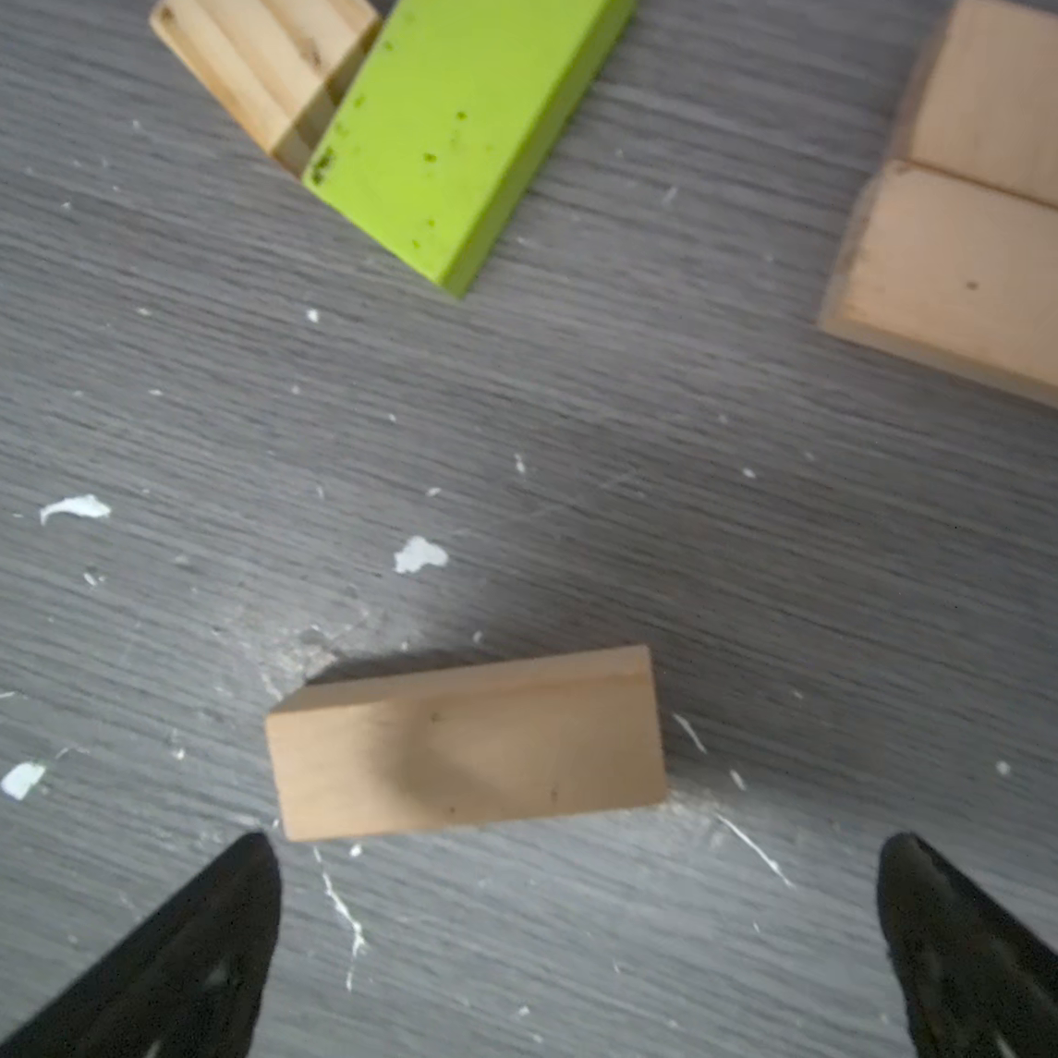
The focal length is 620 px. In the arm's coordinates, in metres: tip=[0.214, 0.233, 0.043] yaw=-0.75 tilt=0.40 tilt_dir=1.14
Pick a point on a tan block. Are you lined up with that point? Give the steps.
Tan block: at (517, 740)
Spot straight below the gripper: (594, 803)
Gap right in the image ≈ -0.014 m
Gap up in the image ≈ 0.010 m
Image right, in the arm's axes = (cos(yaw), sin(yaw)) = (cos(-0.75), sin(-0.75)) = (0.732, -0.682)
Image up, in the arm's axes = (-sin(yaw), cos(yaw)) = (0.682, 0.732)
Move = gap right × image right + gap up × image up = -0.014 × (0.732, -0.682) + 0.010 × (0.682, 0.732) = (-0.003, 0.017) m
Target = tip + move = (0.214, 0.233) + (-0.003, 0.017) = (0.211, 0.250) m
Distance to move = √((-0.003)² + 0.017²) = 0.017 m
Lined up (within 0.02 m)? 0.017 < 0.02, so yes
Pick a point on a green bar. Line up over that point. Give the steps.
Green bar: at (504, 24)
Spot straight below the gripper: (594, 803)
Gap right in the image ≈ -0.015 m
Gap up in the image ≈ 0.122 m
Image right, in the arm's axes = (cos(yaw), sin(yaw)) = (cos(-0.75), sin(-0.75)) = (0.732, -0.682)
Image up, in the arm's axes = (-sin(yaw), cos(yaw)) = (0.682, 0.732)
Move = gap right × image right + gap up × image up = -0.015 × (0.732, -0.682) + 0.122 × (0.682, 0.732) = (0.072, 0.100) m
Target = tip + move = (0.214, 0.233) + (0.072, 0.100) = (0.286, 0.333) m
Distance to move = √(0.072² + 0.100²) = 0.123 m
Already lined up (within 0.02 m)? 0.123 ≥ 0.02, so no
